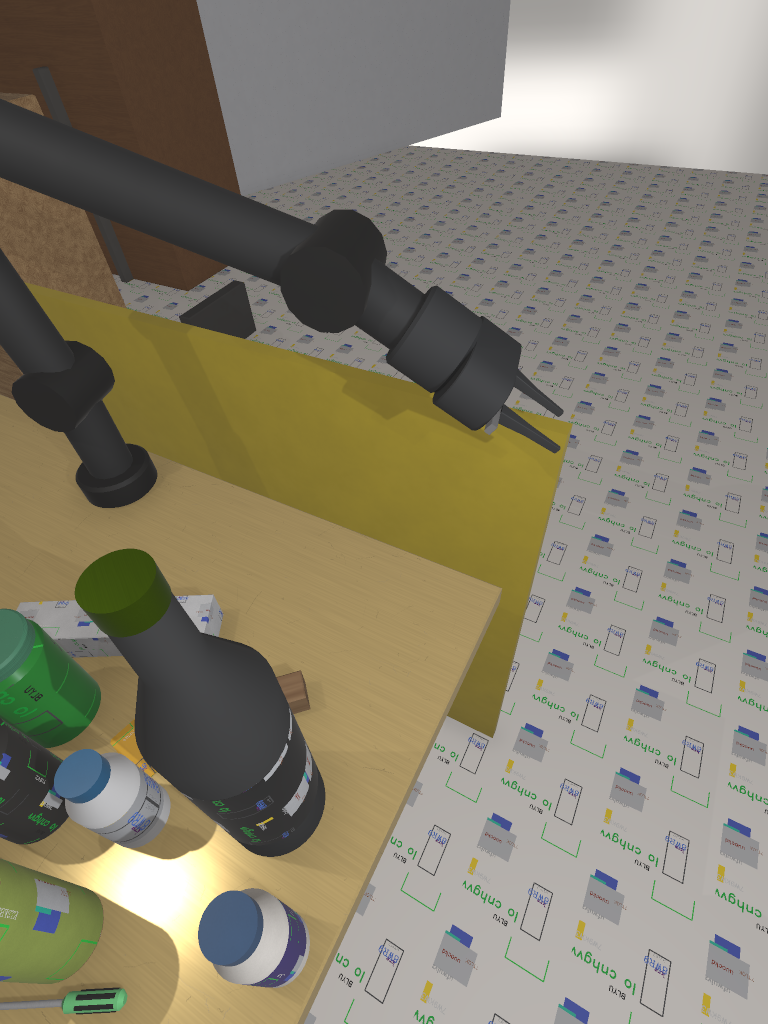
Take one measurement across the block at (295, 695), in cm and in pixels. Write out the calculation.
Actual size ≈ 3.3 cm
Endpoints: (288, 674), (301, 711)
Apparent size = √((301 - 288)² + (711 - 674)²) = 39 px
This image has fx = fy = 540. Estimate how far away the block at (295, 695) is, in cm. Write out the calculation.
Distance = focal length × actual size / apparent size = 540 × 3.3 / 39 = 45.7 cm
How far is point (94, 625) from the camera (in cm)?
50.3
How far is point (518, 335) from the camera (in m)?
2.235
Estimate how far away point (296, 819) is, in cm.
36.7
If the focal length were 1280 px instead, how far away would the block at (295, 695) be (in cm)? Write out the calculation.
Distance = focal length × actual size / apparent size = 1280 × 3.3 / 39 = 108.3 cm
